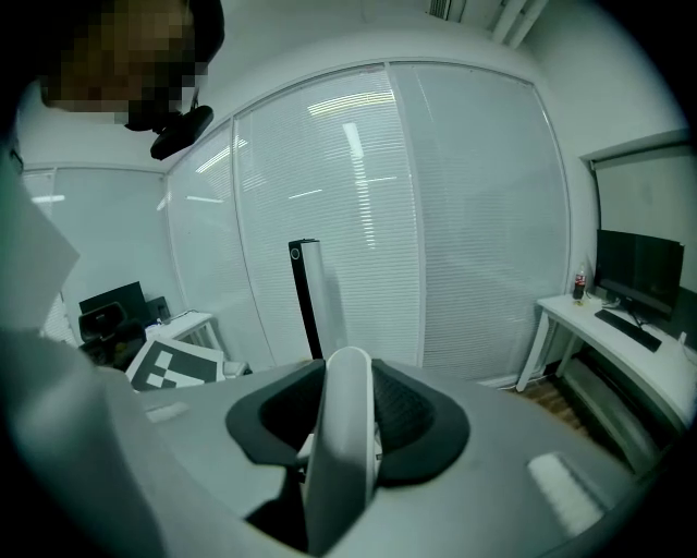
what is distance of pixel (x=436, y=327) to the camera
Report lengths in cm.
93.6 cm.
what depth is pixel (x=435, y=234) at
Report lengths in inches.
31.9 in.
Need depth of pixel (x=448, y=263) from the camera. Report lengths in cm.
83.2 cm.
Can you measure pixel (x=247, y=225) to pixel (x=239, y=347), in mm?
1138 mm.
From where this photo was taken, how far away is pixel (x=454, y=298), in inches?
34.2 in.
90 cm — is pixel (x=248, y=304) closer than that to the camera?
No.
